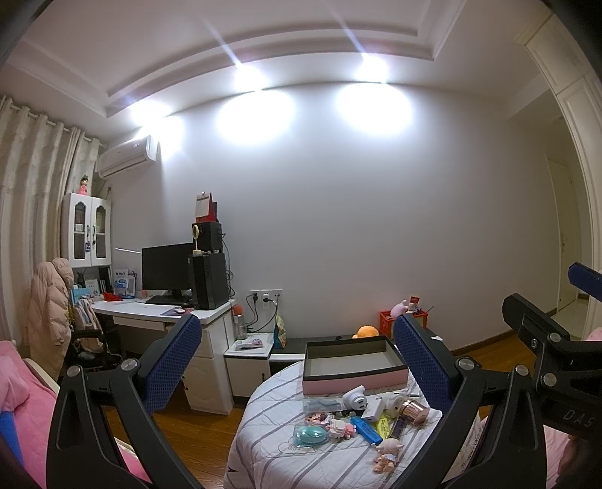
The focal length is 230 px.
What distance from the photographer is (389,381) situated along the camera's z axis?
1.622ft

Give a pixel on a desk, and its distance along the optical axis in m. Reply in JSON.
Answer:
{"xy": [158, 312], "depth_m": 1.309}

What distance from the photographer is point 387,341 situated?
701 mm

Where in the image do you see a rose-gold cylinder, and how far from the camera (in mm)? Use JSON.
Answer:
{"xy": [414, 408], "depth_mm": 340}

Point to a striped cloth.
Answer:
(286, 463)

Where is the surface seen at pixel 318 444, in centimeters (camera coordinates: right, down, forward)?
(4.5, 37.5, 32.0)

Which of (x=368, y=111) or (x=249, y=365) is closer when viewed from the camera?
(x=249, y=365)

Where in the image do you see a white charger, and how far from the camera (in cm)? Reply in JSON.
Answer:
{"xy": [373, 410], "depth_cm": 37.5}

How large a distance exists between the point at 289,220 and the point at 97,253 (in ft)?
6.421

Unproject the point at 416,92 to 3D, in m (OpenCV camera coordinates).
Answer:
(1.187, -1.513, 1.655)

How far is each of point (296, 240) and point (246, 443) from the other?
1.459 m

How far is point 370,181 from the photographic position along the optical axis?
168.5 cm

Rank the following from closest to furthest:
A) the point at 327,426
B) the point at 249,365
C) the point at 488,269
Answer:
the point at 327,426
the point at 249,365
the point at 488,269

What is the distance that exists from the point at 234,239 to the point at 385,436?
1.645 meters

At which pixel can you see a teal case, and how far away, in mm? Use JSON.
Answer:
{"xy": [310, 436], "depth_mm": 329}

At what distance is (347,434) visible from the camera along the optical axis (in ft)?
1.091

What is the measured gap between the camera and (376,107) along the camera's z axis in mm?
1689

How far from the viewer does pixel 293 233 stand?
1724mm

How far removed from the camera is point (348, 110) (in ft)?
5.607

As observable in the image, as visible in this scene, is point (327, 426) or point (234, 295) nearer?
point (327, 426)

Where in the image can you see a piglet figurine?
[388,458]

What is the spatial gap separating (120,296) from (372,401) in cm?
230.4

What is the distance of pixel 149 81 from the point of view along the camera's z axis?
134.3cm
